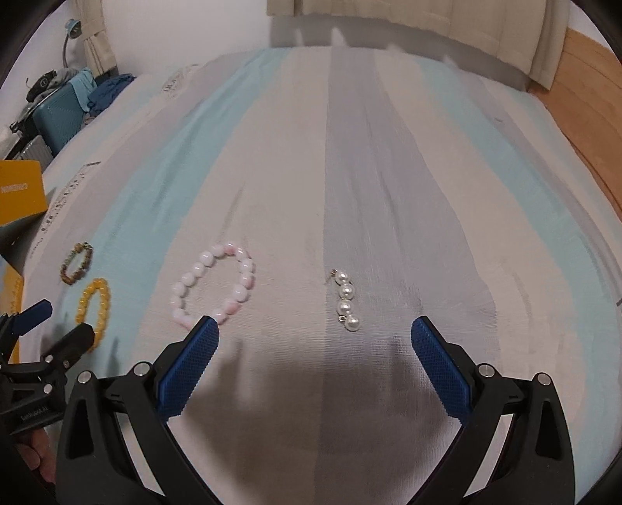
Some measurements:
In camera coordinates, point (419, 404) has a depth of 0.12 meters.
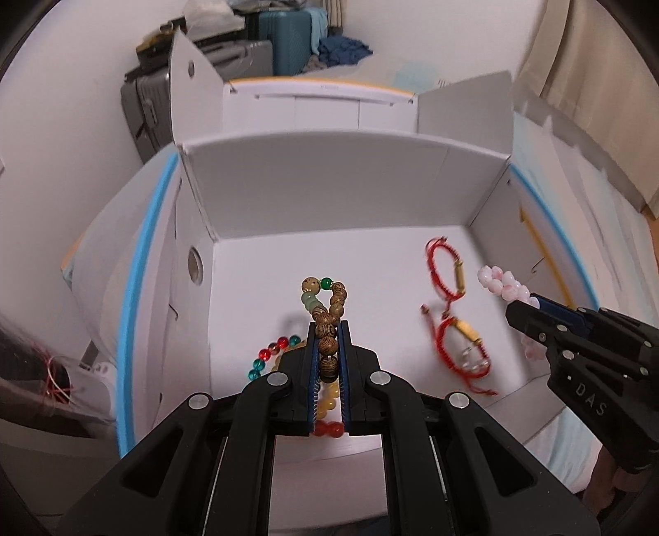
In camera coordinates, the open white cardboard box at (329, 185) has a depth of 0.22 meters.
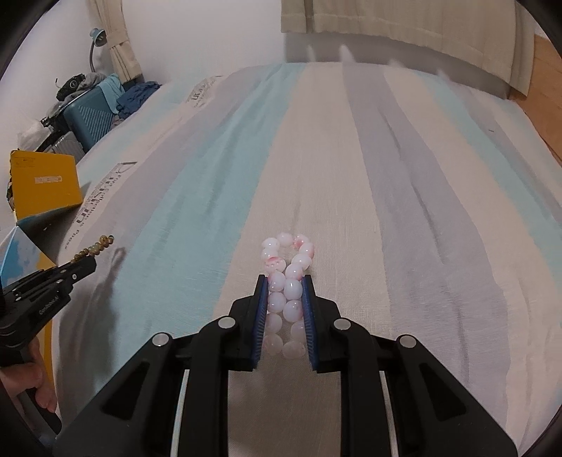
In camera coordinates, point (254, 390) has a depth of 0.13 meters.
